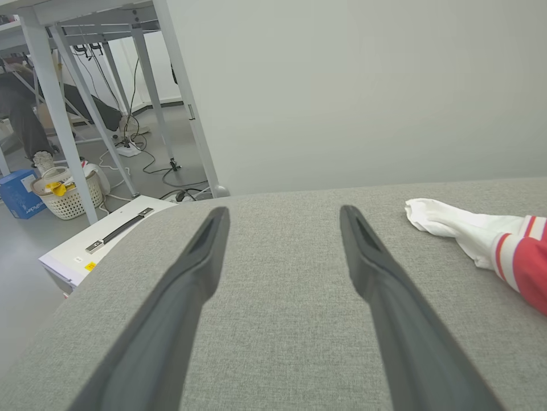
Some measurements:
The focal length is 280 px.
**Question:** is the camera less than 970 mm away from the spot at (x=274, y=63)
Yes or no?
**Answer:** yes

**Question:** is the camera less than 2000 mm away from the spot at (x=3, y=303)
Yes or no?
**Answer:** yes

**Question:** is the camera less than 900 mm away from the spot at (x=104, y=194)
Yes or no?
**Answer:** no

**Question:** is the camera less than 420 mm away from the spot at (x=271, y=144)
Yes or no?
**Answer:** no

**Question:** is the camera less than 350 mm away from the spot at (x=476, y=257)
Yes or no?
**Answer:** yes

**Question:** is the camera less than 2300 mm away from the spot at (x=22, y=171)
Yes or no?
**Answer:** yes

